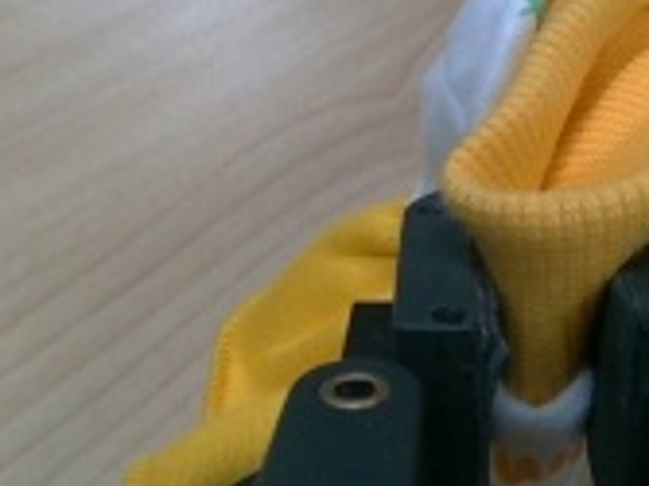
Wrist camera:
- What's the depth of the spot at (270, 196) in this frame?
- Close to 23.7cm.
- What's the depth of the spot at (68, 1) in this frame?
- Close to 28.9cm.
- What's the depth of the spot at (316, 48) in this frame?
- Close to 27.2cm.
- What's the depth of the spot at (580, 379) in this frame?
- Close to 9.0cm.
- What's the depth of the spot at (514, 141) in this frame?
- Close to 8.4cm.
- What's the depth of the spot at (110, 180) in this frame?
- Close to 24.3cm.
